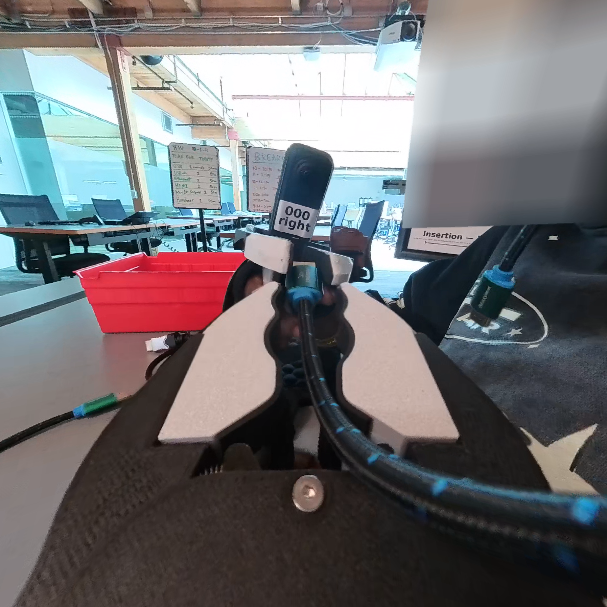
### Point (568, 401) closer than point (184, 268)? Reply YES or NO.
YES.

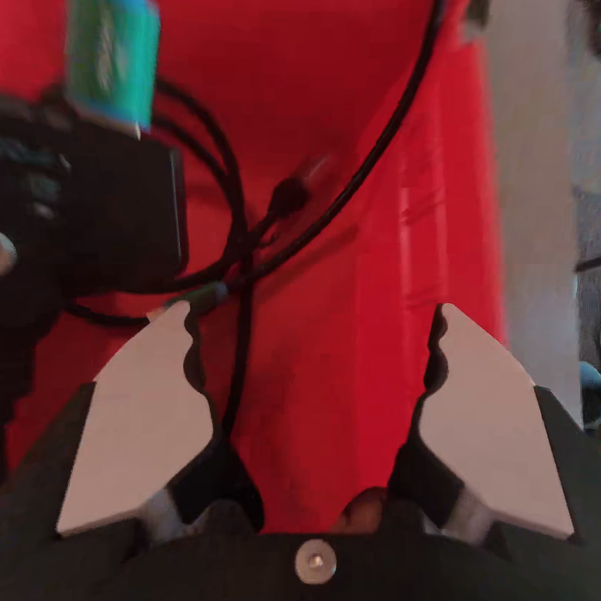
### Point (103, 235) closer than point (374, 584)? Reply YES or NO.
NO.

